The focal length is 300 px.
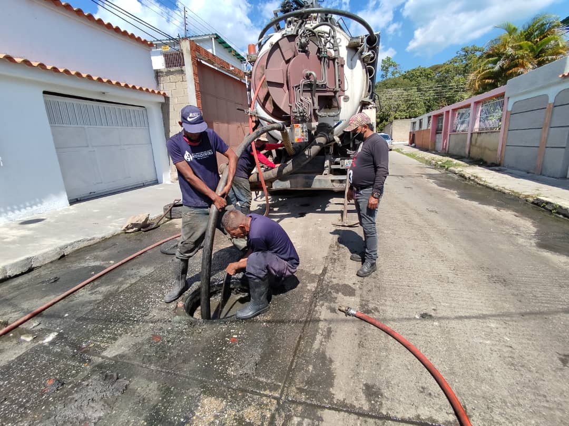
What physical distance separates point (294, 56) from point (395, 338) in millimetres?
4356

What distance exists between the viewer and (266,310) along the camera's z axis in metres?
2.74

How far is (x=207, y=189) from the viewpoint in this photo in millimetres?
2779

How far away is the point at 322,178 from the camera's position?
16.3 ft

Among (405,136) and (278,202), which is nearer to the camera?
(278,202)

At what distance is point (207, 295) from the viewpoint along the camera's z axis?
2666 mm

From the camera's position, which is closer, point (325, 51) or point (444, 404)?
point (444, 404)

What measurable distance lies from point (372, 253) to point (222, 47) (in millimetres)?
24307

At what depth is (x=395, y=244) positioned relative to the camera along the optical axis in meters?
4.11

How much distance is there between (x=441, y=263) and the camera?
3.53 meters

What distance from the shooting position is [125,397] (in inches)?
74.3

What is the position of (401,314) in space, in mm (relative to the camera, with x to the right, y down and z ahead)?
(1016, 879, 2590)

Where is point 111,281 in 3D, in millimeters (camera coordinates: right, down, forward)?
(-1984, 791, 3438)

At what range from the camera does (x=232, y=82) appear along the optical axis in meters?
12.0

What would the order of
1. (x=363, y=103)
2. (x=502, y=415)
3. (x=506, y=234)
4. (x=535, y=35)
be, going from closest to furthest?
(x=502, y=415) < (x=506, y=234) < (x=363, y=103) < (x=535, y=35)

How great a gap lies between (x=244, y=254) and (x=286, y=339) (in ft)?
5.73

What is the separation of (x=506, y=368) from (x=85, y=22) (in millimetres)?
9754

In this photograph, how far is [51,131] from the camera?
6.34 metres

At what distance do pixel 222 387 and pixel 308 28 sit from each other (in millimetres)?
4989

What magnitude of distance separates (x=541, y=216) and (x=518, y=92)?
676 centimetres

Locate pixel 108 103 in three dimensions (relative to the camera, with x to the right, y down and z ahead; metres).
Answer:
(-4.53, -2.81, 7.69)

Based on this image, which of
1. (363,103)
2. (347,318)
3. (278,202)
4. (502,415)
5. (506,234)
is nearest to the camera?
(502,415)
